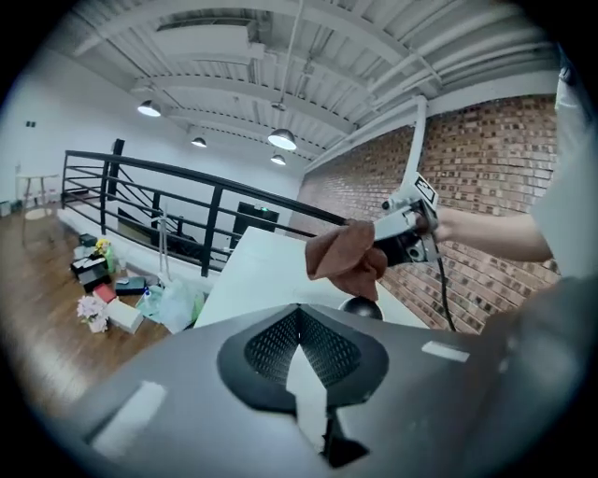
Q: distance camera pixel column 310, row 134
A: Around 360.0 cm
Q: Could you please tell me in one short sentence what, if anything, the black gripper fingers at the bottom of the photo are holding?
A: The black gripper fingers do not appear to be holding anything.
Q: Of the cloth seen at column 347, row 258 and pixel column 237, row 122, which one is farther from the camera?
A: Pixel column 237, row 122
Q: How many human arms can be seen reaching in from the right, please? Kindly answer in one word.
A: One
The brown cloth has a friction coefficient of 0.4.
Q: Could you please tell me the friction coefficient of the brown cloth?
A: The brown cloth has a friction coefficient of 0.4.
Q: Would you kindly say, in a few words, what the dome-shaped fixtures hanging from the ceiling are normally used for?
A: Lighting the room
